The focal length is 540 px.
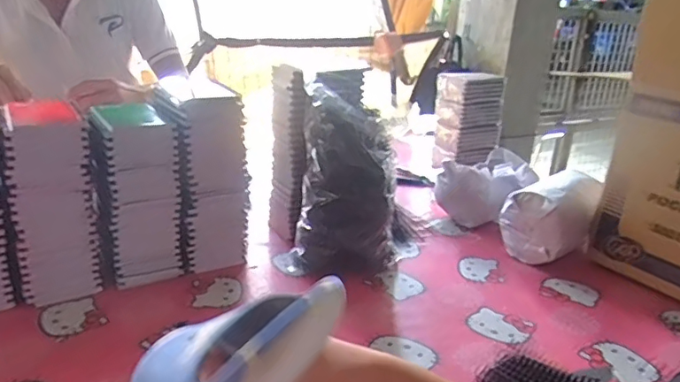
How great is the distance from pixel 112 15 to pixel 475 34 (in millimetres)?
1639

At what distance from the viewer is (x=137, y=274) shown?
2.474ft

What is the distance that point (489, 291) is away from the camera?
797 millimetres

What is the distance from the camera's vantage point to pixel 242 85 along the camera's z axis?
193.6cm

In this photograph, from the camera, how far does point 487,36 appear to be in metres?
2.328

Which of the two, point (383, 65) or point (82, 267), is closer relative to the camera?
point (82, 267)

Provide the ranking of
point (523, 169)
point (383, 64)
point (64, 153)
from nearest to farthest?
point (64, 153) < point (523, 169) < point (383, 64)

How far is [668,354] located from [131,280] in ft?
2.301

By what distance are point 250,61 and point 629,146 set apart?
4.652ft

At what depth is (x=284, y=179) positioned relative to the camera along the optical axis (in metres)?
0.895

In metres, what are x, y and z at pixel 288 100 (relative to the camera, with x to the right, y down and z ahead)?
(-0.080, -0.141, 0.839)

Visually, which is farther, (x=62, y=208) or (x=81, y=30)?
(x=81, y=30)

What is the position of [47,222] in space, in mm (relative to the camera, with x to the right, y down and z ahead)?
(-365, 39, 675)

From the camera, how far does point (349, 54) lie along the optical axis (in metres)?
2.218

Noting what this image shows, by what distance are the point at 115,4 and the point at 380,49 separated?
4.140 feet

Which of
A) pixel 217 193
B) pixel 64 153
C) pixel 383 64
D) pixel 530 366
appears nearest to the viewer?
pixel 530 366

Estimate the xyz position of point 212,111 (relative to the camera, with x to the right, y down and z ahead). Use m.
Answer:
(-0.172, -0.107, 0.733)

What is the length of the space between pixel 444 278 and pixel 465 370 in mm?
217

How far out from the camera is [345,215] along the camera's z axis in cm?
77.3

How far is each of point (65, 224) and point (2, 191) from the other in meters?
0.081

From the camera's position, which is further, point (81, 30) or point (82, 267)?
point (81, 30)

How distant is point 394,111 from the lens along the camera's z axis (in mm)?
2360

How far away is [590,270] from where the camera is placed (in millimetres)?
865
